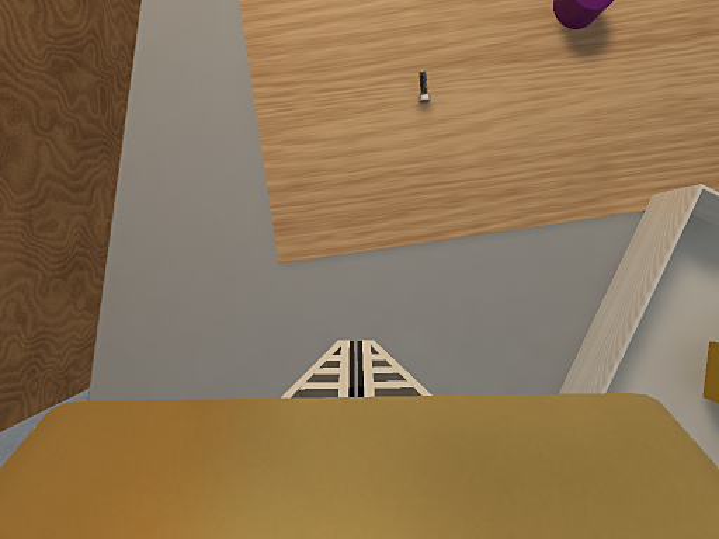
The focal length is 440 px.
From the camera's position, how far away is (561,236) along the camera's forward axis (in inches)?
14.66

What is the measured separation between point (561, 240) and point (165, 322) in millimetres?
341

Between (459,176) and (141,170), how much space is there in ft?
0.872

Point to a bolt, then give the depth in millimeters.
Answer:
[423, 89], 359 millimeters

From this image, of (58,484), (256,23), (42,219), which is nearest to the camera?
(58,484)

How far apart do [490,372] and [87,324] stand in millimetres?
554

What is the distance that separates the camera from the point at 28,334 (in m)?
0.509

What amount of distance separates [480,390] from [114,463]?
349 mm

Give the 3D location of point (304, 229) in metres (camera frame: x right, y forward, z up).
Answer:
(-0.046, 0.368, 0.033)

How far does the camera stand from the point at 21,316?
493 mm

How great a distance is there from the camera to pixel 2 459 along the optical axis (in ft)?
3.734

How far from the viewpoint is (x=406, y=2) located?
364 mm

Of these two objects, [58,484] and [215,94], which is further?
[215,94]

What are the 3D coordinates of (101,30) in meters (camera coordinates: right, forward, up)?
(-0.327, 0.558, 0.303)

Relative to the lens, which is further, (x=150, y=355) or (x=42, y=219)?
(x=42, y=219)

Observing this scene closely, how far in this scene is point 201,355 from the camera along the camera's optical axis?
371 millimetres

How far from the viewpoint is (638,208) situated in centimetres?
37.1

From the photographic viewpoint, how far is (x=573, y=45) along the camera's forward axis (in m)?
0.367
